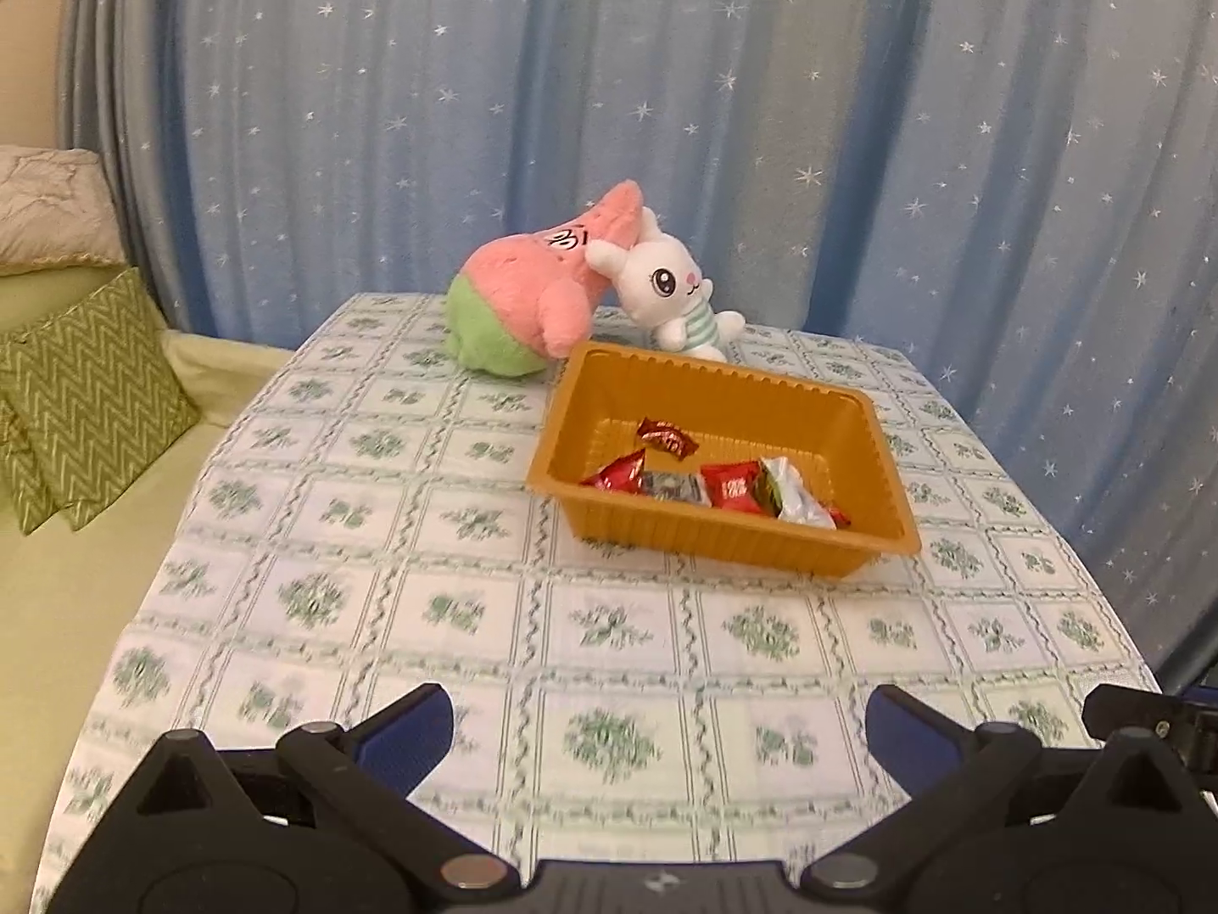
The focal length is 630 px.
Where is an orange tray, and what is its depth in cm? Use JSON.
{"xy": [741, 414], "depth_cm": 56.2}
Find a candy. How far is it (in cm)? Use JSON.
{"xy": [679, 445], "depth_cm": 53.5}
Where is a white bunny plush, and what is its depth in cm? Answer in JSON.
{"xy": [661, 288], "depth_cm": 59.1}
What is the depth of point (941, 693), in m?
0.391
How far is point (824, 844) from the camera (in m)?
0.302
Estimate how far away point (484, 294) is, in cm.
54.9
